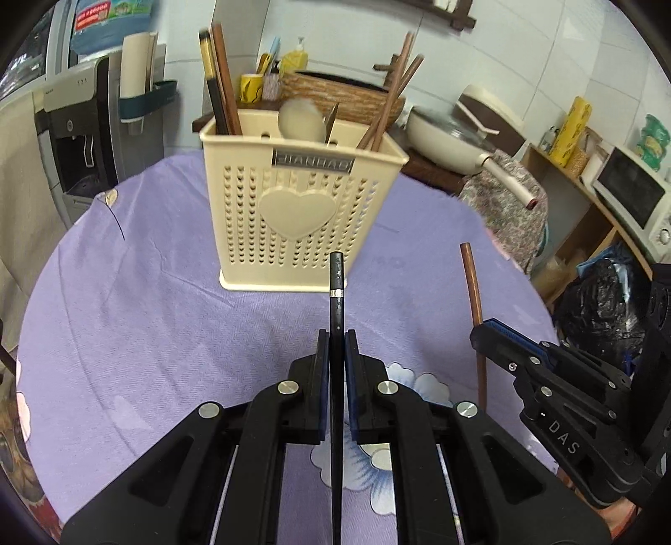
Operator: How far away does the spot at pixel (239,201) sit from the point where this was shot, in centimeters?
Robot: 16.8 cm
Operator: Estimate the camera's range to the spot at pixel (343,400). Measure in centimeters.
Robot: 11.4 cm
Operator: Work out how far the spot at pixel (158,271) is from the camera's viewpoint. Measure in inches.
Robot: 9.0 in
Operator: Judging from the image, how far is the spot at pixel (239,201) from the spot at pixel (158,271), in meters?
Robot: 0.144 m
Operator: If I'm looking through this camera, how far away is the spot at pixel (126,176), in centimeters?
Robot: 52.8 cm
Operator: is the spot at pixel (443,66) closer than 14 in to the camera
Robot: nope
